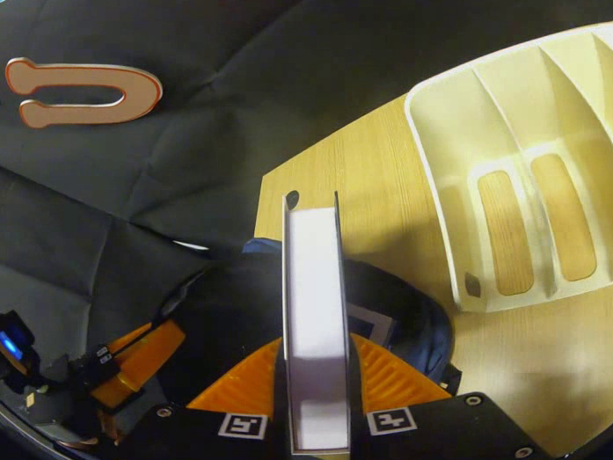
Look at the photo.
Need to know if the surface at (198, 45) is further from the camera than the surface at (371, 349). (yes/no) Answer: yes
In terms of depth, which comes first from the camera: the surface at (170, 255) or the surface at (357, 367)? Answer: the surface at (357, 367)
Please report the distance between the lens and the surface at (457, 43). A rough figure will do. Spell it out. Answer: thirty-two centimetres
